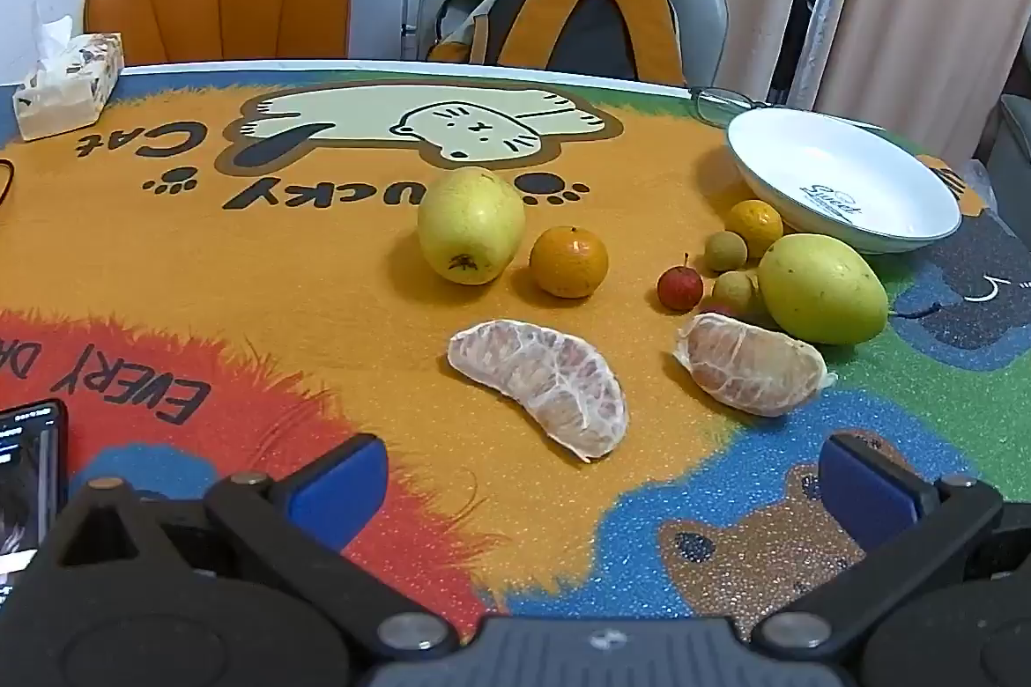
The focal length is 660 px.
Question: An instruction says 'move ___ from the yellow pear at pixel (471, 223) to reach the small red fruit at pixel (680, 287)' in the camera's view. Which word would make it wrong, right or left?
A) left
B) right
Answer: A)

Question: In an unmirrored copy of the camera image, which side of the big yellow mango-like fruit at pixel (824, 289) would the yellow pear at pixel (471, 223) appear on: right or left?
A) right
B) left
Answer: B)

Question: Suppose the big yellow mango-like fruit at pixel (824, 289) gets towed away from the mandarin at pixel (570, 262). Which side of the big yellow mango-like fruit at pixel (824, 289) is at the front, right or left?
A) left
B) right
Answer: B)

